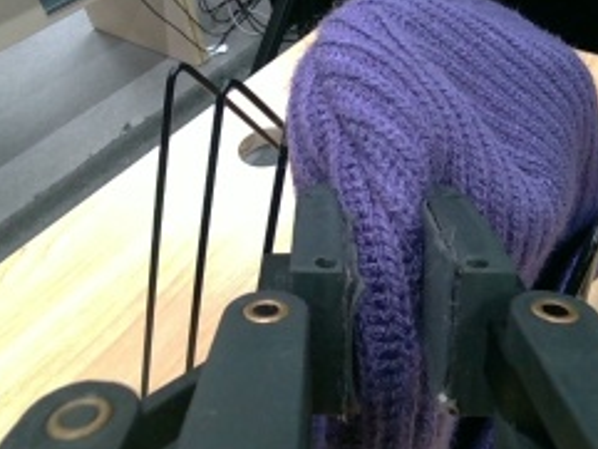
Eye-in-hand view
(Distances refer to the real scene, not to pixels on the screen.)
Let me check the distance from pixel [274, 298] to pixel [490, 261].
Around 0.032m, point to point.

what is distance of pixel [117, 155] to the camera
Close to 1.404m.

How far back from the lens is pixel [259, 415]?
The depth is 0.055m.

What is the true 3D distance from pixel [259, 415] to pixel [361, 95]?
~0.068m

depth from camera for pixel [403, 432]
Looks like 0.091m.

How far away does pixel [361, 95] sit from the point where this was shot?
Around 0.104m.

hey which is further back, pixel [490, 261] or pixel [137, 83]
Pixel [137, 83] is the farther one.

